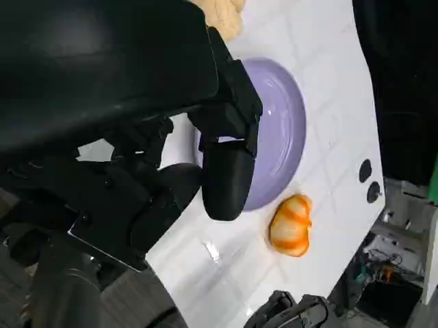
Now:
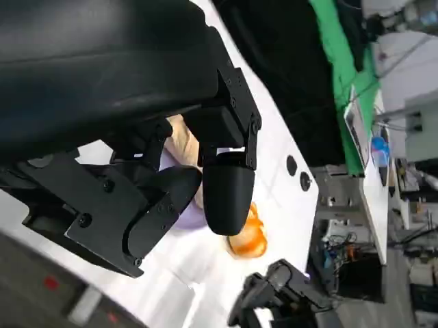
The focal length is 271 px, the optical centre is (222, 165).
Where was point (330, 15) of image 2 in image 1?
out of view
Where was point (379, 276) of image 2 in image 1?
[410, 309]
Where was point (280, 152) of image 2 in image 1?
[359, 153]
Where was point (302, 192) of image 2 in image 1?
[366, 202]
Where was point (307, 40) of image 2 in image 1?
out of view
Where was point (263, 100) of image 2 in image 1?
[362, 89]
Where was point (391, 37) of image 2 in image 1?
out of view
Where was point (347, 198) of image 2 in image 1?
[407, 218]
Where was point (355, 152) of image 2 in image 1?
out of view
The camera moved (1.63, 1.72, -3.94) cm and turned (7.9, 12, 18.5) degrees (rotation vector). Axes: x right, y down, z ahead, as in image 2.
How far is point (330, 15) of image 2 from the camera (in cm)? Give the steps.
Match in image 1: out of view, so can't triangulate
Depth by eye ≈ 86.4 cm
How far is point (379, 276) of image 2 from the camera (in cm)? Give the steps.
Match in image 1: (410, 309)
Lens distortion: small
Corrected for the turn = (410, 309) rotated by (-7.9, -12, -18.5) degrees = (383, 281)
Disparity in y = 281 - 276 = 5 px, too small to triangulate
Depth by eye ≈ 215.0 cm
